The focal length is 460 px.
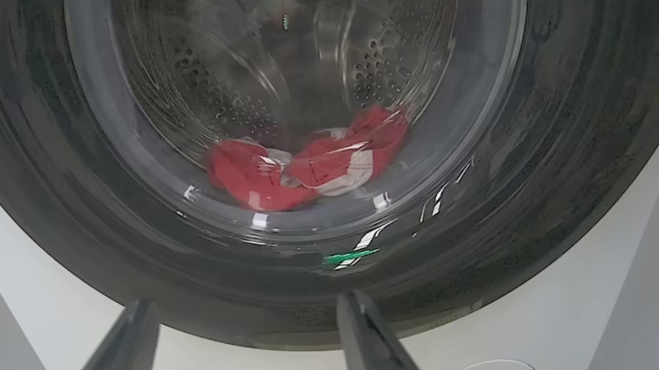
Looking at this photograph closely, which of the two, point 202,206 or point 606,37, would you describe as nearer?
point 606,37

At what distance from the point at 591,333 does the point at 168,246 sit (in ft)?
1.313

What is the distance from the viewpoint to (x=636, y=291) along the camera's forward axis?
0.722 metres

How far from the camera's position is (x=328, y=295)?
14.17 inches

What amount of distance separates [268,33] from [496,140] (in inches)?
7.28

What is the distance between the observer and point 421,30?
0.355 m

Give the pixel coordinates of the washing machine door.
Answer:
[600,133]

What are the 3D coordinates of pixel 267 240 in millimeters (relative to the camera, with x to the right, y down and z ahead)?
(-51, 46, 372)

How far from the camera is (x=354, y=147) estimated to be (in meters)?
0.412

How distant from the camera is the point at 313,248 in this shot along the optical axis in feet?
1.207

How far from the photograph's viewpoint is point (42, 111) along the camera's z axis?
28.6cm

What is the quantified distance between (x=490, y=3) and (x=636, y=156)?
13.4cm

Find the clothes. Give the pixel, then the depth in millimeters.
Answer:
(310, 166), 417 millimeters

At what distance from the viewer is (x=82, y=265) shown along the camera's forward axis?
12.38 inches

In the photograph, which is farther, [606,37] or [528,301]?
[528,301]

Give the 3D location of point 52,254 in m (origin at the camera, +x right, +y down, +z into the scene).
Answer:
(-0.203, 0.051, 0.309)

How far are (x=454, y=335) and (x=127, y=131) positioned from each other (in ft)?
1.126

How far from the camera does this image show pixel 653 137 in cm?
30.7
